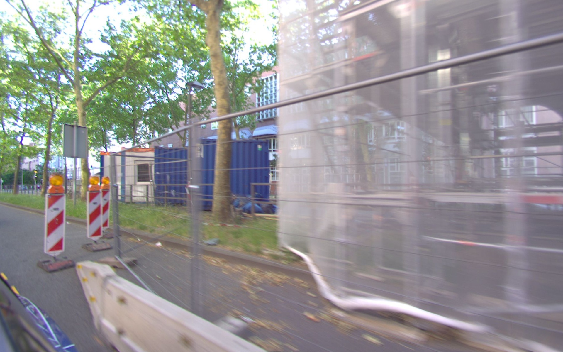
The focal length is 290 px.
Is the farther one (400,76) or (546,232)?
(546,232)

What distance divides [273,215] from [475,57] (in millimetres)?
8753

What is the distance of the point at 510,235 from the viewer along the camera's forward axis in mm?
2415

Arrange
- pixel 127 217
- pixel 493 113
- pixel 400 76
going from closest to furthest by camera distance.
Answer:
pixel 400 76, pixel 493 113, pixel 127 217

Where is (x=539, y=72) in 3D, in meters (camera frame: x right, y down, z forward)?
(2.11, -0.81, 2.36)

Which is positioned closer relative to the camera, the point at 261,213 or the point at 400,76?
the point at 400,76

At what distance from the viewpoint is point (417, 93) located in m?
3.14

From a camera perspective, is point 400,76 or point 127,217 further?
point 127,217

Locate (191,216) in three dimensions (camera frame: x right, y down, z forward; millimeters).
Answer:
(-2488, 1183, 8520)

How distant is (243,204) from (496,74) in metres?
7.83

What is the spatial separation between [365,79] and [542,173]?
2076mm

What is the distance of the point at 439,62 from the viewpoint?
115cm

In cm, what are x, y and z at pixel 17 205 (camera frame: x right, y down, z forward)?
(-1738, 200, 1954)

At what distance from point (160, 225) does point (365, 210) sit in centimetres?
809

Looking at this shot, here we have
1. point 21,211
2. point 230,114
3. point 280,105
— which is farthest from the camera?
point 21,211

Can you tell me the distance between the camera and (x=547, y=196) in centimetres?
255

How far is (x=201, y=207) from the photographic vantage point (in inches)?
419

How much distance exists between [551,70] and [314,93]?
7.22ft

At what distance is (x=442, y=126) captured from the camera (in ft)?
11.0

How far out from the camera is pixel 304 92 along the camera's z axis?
1.51m

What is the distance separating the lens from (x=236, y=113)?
1949 mm

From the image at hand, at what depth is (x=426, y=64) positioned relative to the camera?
112cm

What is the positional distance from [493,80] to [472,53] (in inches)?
77.9
